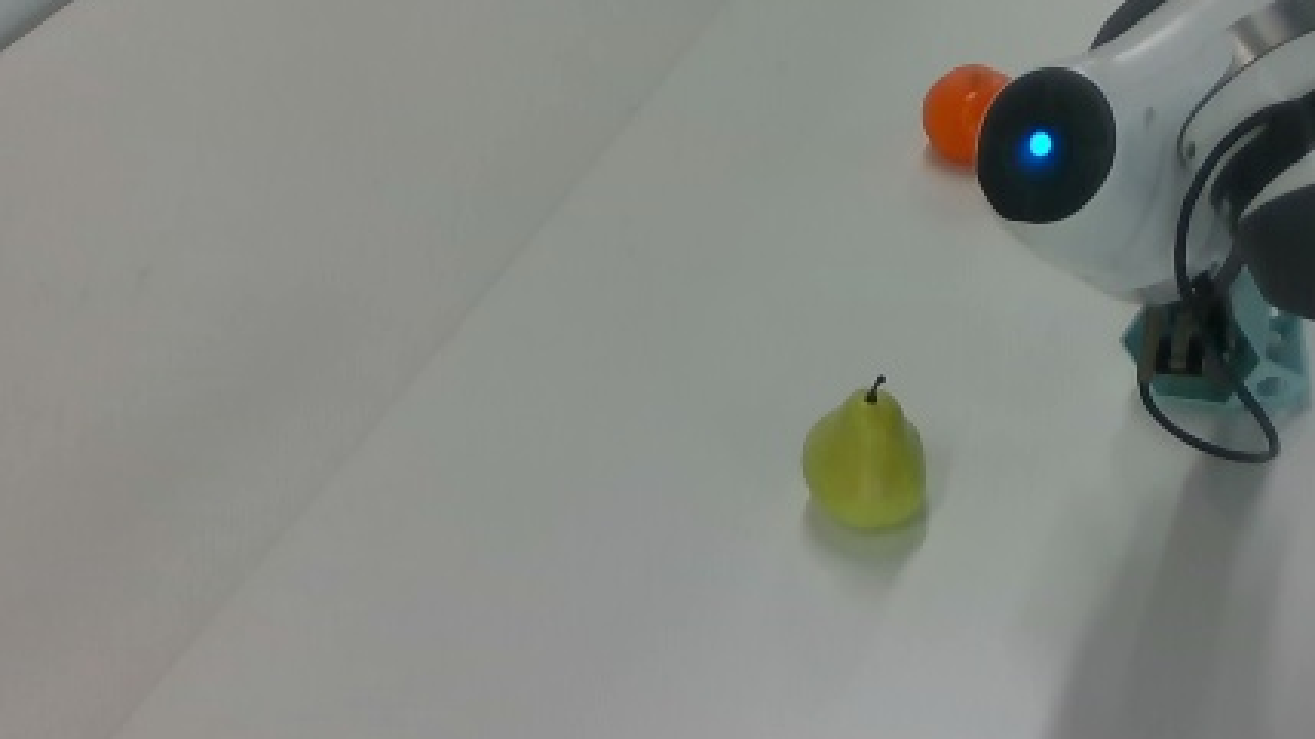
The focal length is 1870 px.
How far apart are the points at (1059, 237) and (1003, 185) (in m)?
0.033
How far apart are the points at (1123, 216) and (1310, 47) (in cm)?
10.5
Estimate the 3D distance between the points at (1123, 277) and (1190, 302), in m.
0.105
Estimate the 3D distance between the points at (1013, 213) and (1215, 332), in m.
0.284
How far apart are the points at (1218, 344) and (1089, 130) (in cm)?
31.0
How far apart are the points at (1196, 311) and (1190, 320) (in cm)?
1.1
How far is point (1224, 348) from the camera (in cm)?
106.4
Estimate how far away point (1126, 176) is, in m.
0.798
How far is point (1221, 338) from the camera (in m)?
1.058
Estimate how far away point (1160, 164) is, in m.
0.820
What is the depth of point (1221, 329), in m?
1.052
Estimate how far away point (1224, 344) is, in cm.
106.2
